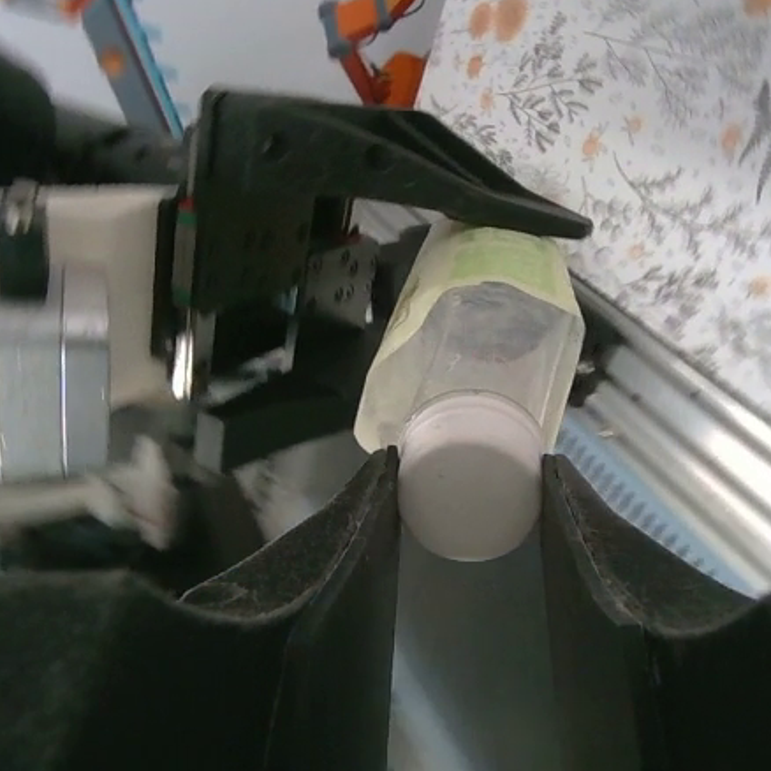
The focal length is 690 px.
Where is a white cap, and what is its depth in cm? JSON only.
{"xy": [469, 497], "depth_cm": 11.3}
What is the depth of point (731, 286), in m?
0.433
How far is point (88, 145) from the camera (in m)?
0.228
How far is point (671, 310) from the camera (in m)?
0.469
